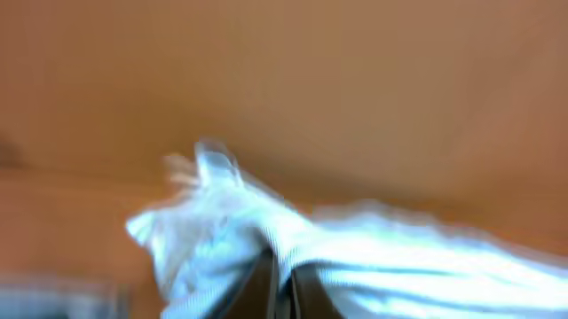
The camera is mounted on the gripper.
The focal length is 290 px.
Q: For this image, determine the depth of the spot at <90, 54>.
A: approximately 0.360 m
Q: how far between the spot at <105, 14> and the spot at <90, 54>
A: approximately 0.062 m
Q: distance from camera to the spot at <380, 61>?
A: approximately 0.354 m
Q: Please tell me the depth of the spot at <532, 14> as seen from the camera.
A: approximately 0.314 m
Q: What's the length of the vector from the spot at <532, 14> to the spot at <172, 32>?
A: approximately 0.404 m
